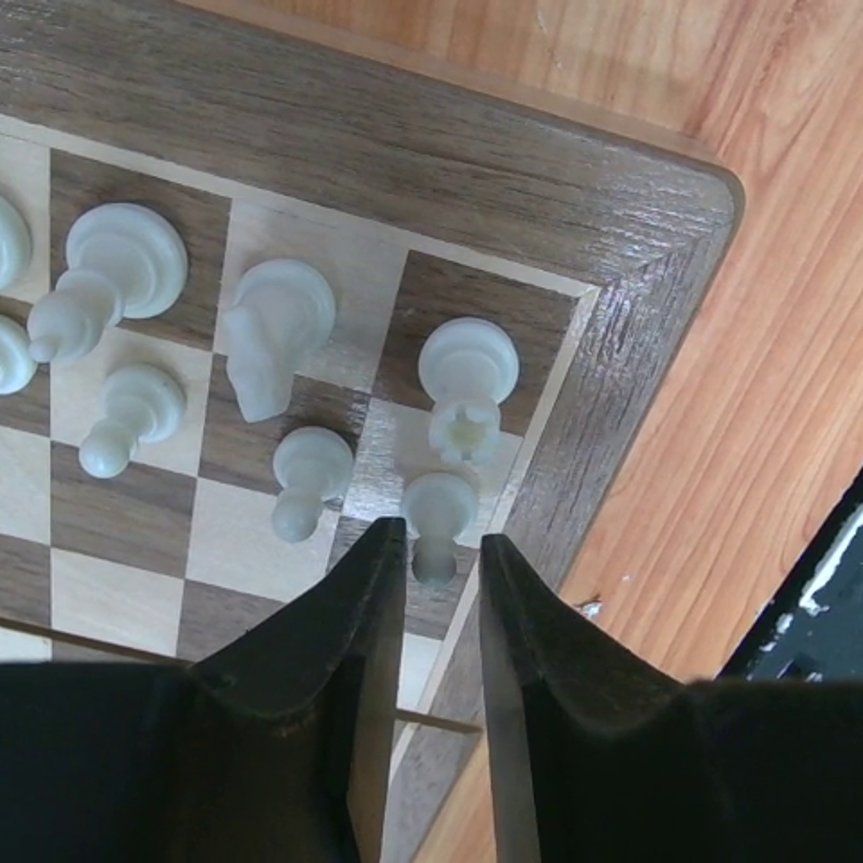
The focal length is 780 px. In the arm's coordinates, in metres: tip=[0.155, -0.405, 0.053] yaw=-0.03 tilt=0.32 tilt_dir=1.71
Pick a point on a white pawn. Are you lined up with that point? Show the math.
White pawn: at (435, 504)
Going straight down, the gripper lands at: (439, 530)
Gap right in the picture ≈ -0.001 m
Gap up in the picture ≈ 0.002 m
Picture right, in the arm's axes = (cos(yaw), sin(yaw)) = (cos(-0.03), sin(-0.03)) = (1.000, -0.030)
Picture up, in the arm's axes = (-sin(yaw), cos(yaw)) = (0.030, 1.000)
Move = gap right × picture right + gap up × picture up = -0.001 × (1.000, -0.030) + 0.002 × (0.030, 1.000) = (-0.001, 0.002) m
New position = tip + move = (0.155, -0.405) + (-0.001, 0.002) = (0.154, -0.403) m
Length of the move = √((-0.001)² + 0.002²) = 0.002 m
Lined up (within 0.02 m)? 0.002 < 0.02, so yes
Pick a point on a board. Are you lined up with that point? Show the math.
Board: at (387, 144)
Going straight down, the gripper lands at: (439, 530)
Gap right in the picture ≈ -0.010 m
Gap up in the picture ≈ 0.069 m
Picture right, in the arm's axes = (cos(yaw), sin(yaw)) = (cos(-0.03), sin(-0.03)) = (1.000, -0.030)
Picture up, in the arm's axes = (-sin(yaw), cos(yaw)) = (0.030, 1.000)
Move = gap right × picture right + gap up × picture up = -0.010 × (1.000, -0.030) + 0.069 × (0.030, 1.000) = (-0.008, 0.069) m
New position = tip + move = (0.155, -0.405) + (-0.008, 0.069) = (0.147, -0.336) m
Length of the move = √((-0.008)² + 0.069²) = 0.069 m
Lined up (within 0.02 m)? 0.069 ≥ 0.02, so no
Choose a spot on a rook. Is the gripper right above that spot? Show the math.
Rook: at (464, 369)
Going straight down, the gripper lands at: (439, 530)
Gap right in the picture ≈ 0.004 m
Gap up in the picture ≈ 0.033 m
Picture right, in the arm's axes = (cos(yaw), sin(yaw)) = (cos(-0.03), sin(-0.03)) = (1.000, -0.030)
Picture up, in the arm's axes = (-sin(yaw), cos(yaw)) = (0.030, 1.000)
Move = gap right × picture right + gap up × picture up = 0.004 × (1.000, -0.030) + 0.033 × (0.030, 1.000) = (0.005, 0.033) m
New position = tip + move = (0.155, -0.405) + (0.005, 0.033) = (0.160, -0.372) m
Length of the move = √(0.005² + 0.033²) = 0.033 m
Lined up (within 0.02 m)? 0.033 ≥ 0.02, so no
